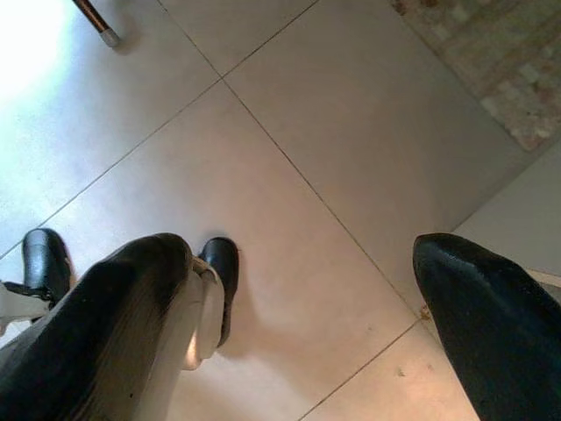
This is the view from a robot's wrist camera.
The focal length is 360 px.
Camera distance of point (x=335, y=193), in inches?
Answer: 24.5 in.
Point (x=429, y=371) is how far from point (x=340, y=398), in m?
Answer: 0.164 m.
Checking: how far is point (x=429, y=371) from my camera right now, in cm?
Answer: 62.2 cm.
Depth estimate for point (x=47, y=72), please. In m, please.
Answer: 0.625 m.
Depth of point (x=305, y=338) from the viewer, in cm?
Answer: 62.3 cm.
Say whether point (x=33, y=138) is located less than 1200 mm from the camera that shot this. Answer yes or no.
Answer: Yes.
